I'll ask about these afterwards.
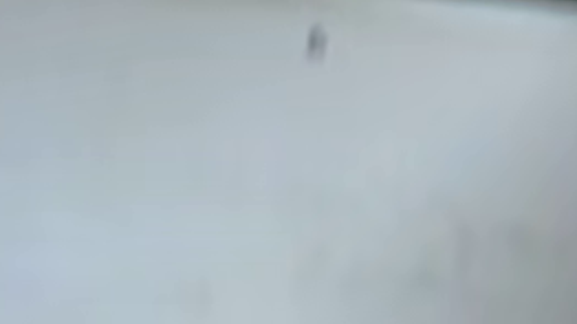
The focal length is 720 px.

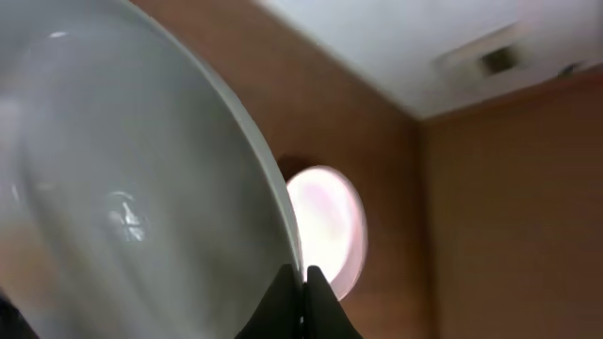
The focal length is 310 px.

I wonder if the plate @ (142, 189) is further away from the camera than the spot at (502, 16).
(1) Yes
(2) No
(2)
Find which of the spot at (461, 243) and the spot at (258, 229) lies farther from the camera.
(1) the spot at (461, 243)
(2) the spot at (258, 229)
(1)
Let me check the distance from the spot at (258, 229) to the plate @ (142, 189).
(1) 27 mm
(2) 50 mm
(2)
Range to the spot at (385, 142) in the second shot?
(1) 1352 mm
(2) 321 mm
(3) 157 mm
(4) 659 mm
(4)
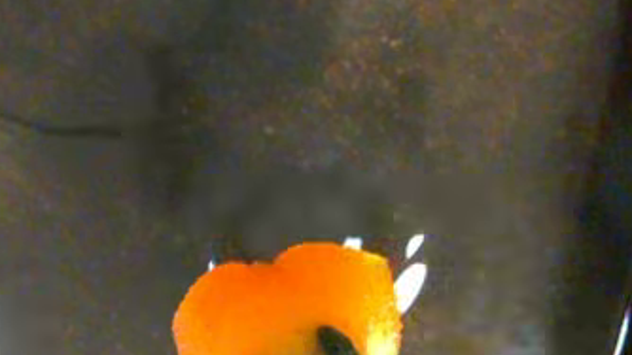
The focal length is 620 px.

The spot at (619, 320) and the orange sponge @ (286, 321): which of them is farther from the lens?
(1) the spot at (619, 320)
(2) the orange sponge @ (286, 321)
(1)
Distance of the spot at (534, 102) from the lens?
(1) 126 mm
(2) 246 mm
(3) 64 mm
(1)
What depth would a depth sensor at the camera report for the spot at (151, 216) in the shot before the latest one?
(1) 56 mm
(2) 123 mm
(2)
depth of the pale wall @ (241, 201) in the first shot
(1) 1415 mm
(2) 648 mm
(2)
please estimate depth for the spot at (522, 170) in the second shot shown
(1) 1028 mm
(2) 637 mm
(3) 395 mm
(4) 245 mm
(2)
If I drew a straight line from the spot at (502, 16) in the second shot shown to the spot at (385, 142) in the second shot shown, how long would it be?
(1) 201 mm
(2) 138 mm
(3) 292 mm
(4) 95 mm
(3)
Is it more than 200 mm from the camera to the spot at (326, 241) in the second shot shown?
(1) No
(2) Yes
(2)
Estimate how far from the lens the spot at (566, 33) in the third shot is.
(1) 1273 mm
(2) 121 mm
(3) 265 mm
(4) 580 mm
(2)
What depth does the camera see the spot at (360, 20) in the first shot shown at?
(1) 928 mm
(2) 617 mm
(2)
